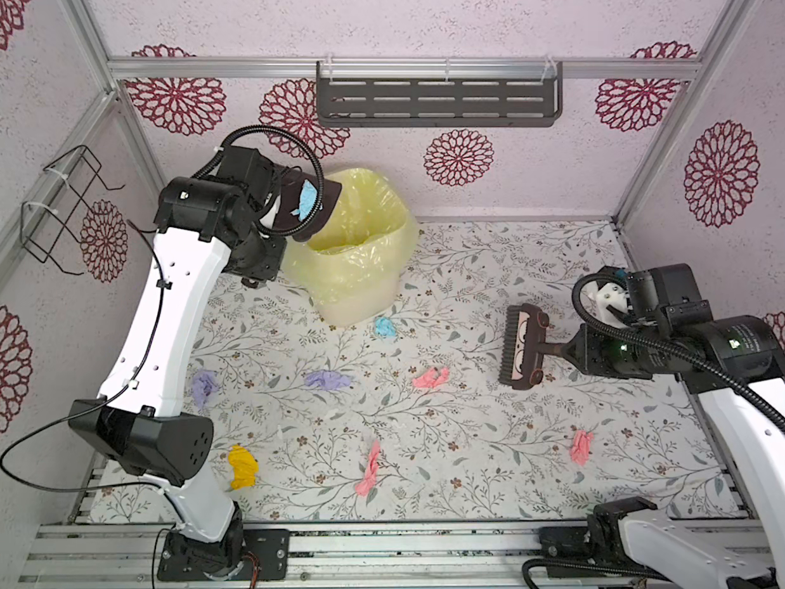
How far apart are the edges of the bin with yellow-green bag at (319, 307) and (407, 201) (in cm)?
26.0
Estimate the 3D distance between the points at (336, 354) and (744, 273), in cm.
80.1
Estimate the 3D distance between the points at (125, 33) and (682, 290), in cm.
101.2
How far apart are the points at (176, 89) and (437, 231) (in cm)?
68.2
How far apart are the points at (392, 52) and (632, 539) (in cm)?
90.0
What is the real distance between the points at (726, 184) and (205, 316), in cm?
110.5
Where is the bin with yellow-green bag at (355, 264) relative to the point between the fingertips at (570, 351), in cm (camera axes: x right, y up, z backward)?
-33.0, 13.1, -10.1
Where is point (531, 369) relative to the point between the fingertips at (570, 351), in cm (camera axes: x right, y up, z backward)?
-3.2, -4.5, -8.3
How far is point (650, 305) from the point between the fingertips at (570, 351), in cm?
19.9
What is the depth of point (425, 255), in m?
1.17
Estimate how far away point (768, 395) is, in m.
0.42
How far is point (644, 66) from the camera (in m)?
0.95
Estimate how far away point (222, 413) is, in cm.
90.8
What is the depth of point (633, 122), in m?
1.07
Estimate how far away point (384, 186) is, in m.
0.93
